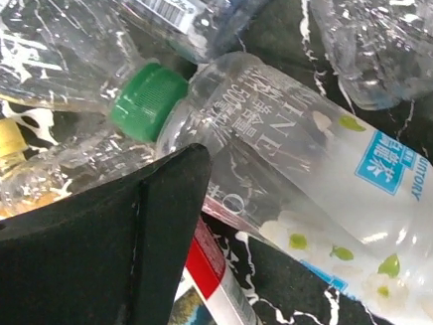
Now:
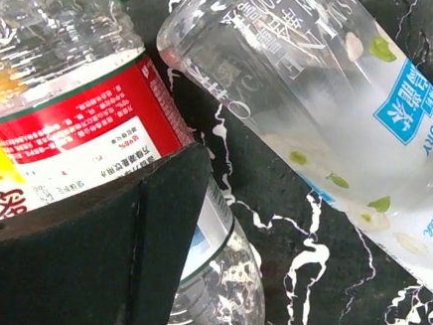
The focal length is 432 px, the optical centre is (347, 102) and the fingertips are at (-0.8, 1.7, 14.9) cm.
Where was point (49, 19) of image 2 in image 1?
[94, 156]
